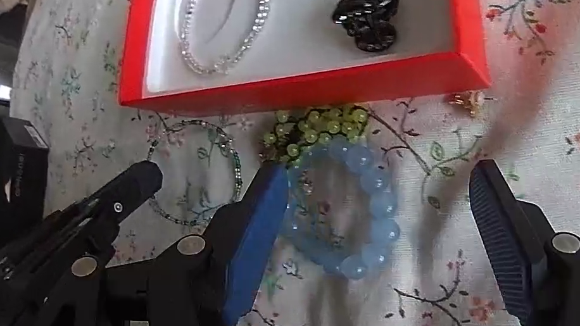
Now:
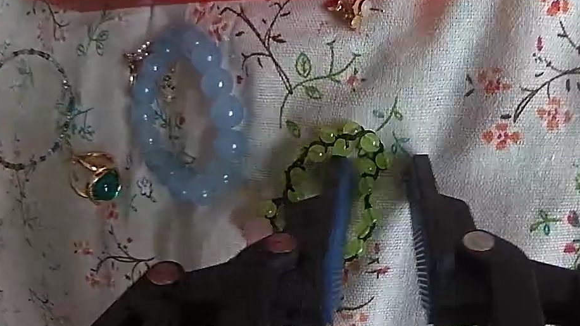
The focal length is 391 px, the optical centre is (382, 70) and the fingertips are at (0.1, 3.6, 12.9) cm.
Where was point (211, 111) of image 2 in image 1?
[369, 204]
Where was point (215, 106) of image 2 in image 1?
[374, 199]
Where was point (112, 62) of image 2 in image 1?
[242, 163]
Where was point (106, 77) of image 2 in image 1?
[236, 176]
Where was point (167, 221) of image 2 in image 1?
[317, 293]
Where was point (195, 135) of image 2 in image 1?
[340, 218]
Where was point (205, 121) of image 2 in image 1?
[355, 209]
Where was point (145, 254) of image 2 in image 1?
[294, 324]
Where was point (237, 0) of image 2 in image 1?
[365, 102]
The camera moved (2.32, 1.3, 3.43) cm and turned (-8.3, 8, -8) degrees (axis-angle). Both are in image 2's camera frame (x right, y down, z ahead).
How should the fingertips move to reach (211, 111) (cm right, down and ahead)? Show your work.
In image 1: (369, 204)
Lens distortion: too large to triangulate
Depth ≈ 13.5 cm
Right of the camera ≈ -6.4 cm
Down from the camera ≈ 1.5 cm
Offset = (right, down, depth) - fingertips = (-6.4, 1.5, 13.5) - (0.1, 3.6, 12.9) = (-6.5, -2.1, 0.6) cm
Would the fingertips close on that exact spot? no
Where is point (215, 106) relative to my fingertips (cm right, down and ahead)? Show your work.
In image 1: (374, 199)
Lens distortion: too large to triangulate
Depth ≈ 13.1 cm
Right of the camera ≈ -6.0 cm
Down from the camera ≈ 1.3 cm
Offset = (right, down, depth) - fingertips = (-6.0, 1.3, 13.1) - (0.1, 3.6, 12.9) = (-6.1, -2.3, 0.2) cm
Would the fingertips close on that exact spot? no
